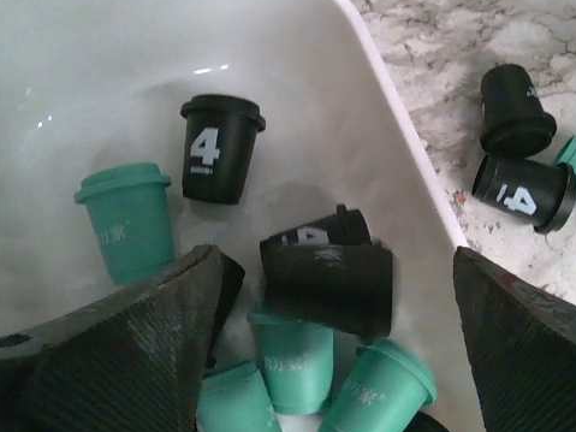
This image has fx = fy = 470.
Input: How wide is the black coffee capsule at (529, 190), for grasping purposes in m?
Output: ~0.028m
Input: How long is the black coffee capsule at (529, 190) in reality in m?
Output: ~0.045m
